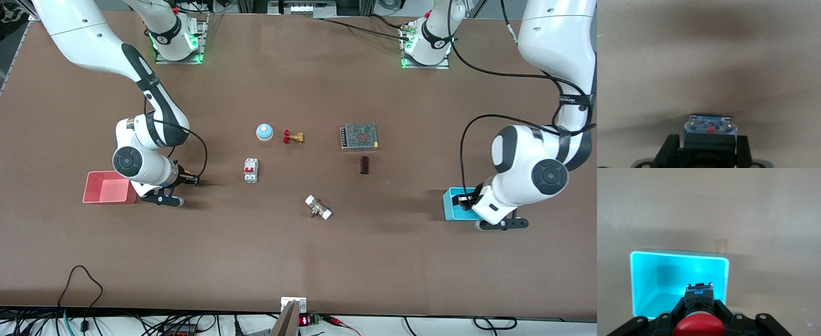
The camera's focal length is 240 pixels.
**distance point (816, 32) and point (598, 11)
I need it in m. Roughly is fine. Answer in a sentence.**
Measured in 3D, the distance from point (816, 32) to point (598, 11) is 0.15 m.

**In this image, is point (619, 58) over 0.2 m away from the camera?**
no

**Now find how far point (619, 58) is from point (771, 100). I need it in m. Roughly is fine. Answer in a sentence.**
The distance separating point (771, 100) and point (619, 58) is roughly 0.11 m.

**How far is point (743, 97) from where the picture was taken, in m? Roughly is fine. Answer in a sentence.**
The camera sees point (743, 97) at a depth of 0.18 m.

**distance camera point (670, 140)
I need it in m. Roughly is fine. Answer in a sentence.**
In this image, the depth of point (670, 140) is roughly 0.15 m.

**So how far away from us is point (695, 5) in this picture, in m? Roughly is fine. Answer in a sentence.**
Seen from the camera, point (695, 5) lies at a depth of 0.15 m.

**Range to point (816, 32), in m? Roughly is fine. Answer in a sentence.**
Seen from the camera, point (816, 32) lies at a depth of 0.15 m.

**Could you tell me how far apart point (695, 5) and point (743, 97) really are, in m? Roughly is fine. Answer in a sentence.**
Measured in 3D, the distance from point (695, 5) to point (743, 97) is 0.07 m.

